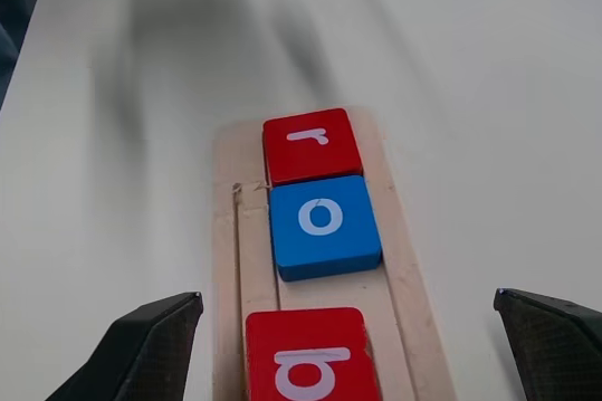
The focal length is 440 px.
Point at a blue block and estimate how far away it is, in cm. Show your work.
Position in the image: (325, 234)
Edge pixels: (272, 235), (374, 220)
Size in the image = √((374 − 272)² + (235 − 220)²) = 103 px
Physical size ≈ 3.2 cm
Distance from the camera = focal length × physical size ÷ size in the image = 440 × 3.2 ÷ 103 = 13.7 cm
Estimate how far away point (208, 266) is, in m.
0.148
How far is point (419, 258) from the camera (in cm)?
14.4
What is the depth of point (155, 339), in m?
0.075
